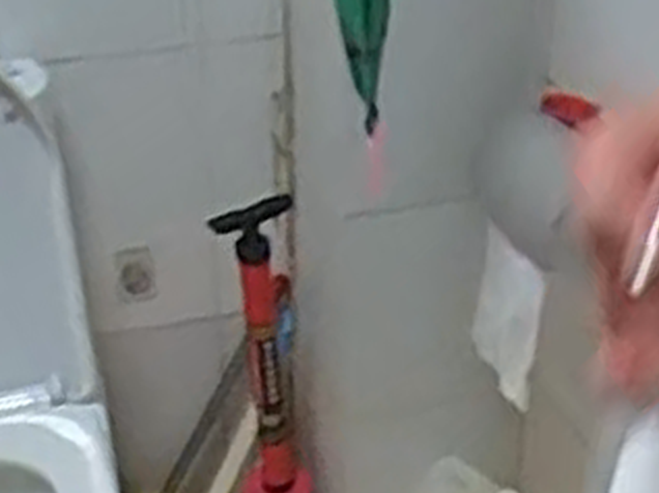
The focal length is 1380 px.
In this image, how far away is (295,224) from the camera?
175.0 centimetres

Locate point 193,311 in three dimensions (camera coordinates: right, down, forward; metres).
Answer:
(-0.183, 0.088, 1.862)

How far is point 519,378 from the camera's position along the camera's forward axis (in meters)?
1.523

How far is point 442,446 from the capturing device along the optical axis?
1779mm

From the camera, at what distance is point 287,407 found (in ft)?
5.882

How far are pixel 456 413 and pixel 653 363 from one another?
1370 mm

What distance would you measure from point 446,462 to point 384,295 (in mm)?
245

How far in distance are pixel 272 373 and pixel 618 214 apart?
1.344m

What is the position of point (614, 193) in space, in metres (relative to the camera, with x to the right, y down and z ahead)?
(0.086, -0.016, 0.420)

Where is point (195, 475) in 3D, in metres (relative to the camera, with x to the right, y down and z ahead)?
(-0.188, 0.322, 1.926)

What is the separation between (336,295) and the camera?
183.2 cm

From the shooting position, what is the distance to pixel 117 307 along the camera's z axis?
70.06 inches

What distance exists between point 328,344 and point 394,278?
0.127 m

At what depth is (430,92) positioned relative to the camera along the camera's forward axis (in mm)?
1493

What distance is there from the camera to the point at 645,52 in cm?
158.7

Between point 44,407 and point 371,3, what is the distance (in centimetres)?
61.8

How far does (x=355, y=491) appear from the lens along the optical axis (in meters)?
1.792

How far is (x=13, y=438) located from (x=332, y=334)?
483 millimetres
